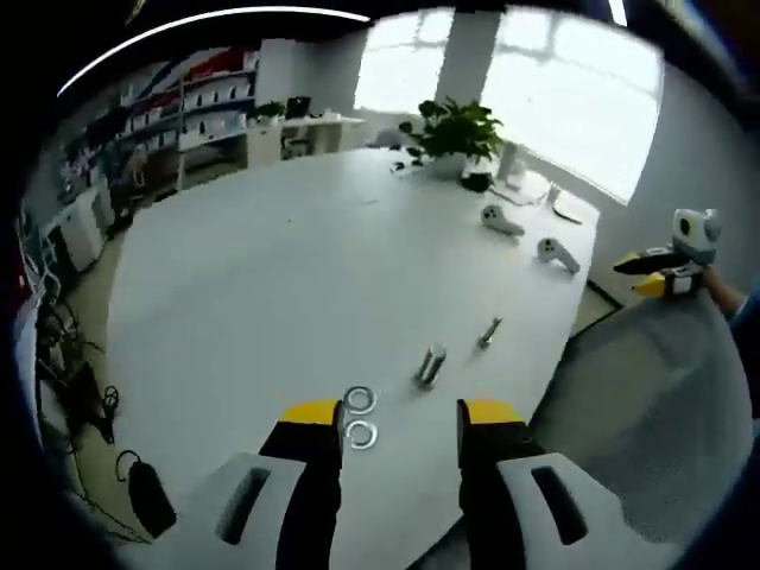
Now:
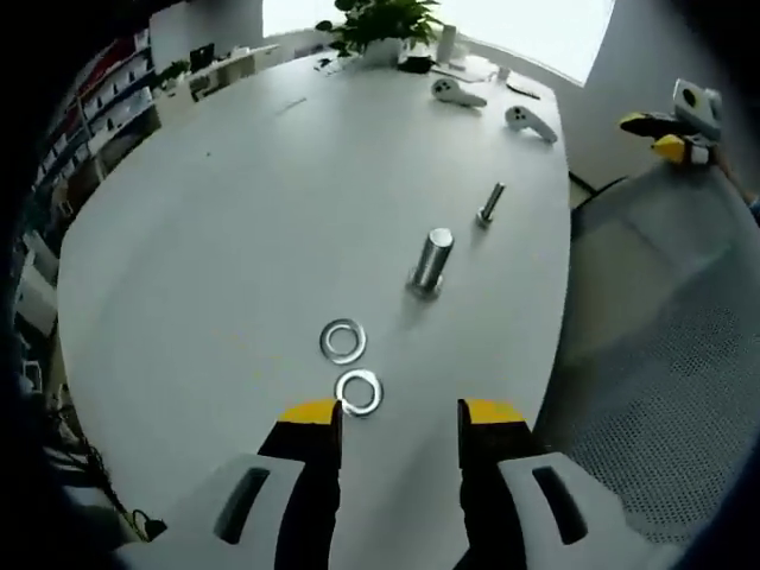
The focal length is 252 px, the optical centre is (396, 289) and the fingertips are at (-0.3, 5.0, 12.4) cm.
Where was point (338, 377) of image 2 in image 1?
[349, 422]
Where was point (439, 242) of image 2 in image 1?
[436, 354]
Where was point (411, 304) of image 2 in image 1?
[412, 390]
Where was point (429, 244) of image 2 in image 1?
[429, 353]
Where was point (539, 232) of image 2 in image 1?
[530, 355]
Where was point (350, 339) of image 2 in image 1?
[365, 399]
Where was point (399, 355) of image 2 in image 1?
[397, 419]
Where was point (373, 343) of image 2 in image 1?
[379, 407]
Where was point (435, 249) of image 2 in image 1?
[433, 358]
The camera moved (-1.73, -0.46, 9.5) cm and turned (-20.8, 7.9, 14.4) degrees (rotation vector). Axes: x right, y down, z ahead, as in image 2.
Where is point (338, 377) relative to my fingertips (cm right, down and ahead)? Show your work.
In image 1: (349, 422)
Lens distortion: too large to triangulate
Depth ≈ 17.7 cm
Right of the camera ≈ -4.3 cm
Down from the camera ≈ 6.6 cm
Offset = (right, down, depth) - fingertips = (-4.3, 6.6, 17.7) - (-0.3, 5.0, 12.4) = (-4.0, 1.6, 5.3) cm
Between the fingers? no
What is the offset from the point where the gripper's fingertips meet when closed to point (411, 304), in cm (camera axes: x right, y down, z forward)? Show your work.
In image 1: (412, 390)
Lens distortion: too large to triangulate
Depth ≈ 21.2 cm
Right of the camera = (x - centre x) × depth / focal length = (411 - 396) × 21.2 / 252 = 1.3 cm
Down from the camera = (y - centre y) × depth / focal length = (304 - 289) × 21.2 / 252 = 1.3 cm
Offset = (right, down, depth) - fingertips = (1.3, 1.3, 21.2) - (-0.3, 5.0, 12.4) = (1.6, -3.7, 8.8) cm
Between the fingers? no
